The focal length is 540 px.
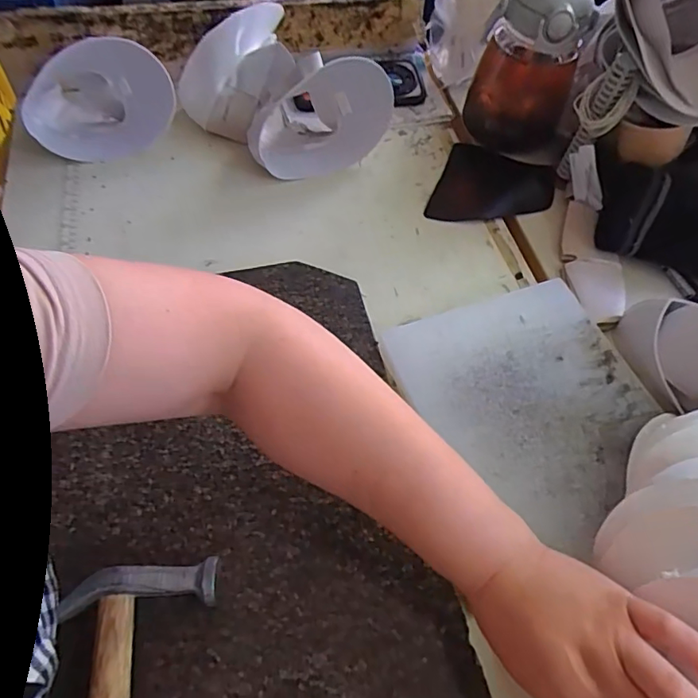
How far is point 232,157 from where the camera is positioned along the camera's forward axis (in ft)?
2.000

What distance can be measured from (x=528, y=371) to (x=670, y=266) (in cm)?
24.1

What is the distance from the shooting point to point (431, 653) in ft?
1.147

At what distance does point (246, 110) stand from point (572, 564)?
1.738 ft

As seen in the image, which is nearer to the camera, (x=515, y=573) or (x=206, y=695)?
(x=515, y=573)

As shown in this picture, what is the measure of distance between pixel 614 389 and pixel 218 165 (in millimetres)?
466

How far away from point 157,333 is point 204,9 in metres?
0.506

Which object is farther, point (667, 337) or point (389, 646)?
point (667, 337)

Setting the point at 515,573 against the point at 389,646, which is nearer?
the point at 515,573

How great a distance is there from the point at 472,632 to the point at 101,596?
0.794ft

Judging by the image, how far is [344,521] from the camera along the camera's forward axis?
0.392 m

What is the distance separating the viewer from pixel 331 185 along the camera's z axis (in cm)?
59.5

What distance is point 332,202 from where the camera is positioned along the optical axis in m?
0.586

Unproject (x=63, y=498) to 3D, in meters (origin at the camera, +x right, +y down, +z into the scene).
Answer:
(-0.203, 0.107, 0.383)

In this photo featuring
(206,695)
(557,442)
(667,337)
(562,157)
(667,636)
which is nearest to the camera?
(667,636)

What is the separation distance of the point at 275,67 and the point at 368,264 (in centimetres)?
24.6

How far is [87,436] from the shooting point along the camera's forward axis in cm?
41.0

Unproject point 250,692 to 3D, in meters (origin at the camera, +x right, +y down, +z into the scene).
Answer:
(-0.061, 0.213, 0.333)

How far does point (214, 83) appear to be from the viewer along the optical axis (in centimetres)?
59.6

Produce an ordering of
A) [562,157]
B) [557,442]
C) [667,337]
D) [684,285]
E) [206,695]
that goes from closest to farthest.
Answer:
[206,695]
[557,442]
[667,337]
[684,285]
[562,157]

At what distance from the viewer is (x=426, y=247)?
567 millimetres

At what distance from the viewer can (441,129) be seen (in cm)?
66.9

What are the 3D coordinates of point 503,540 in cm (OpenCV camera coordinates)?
(8.7, 10.7, 30.2)
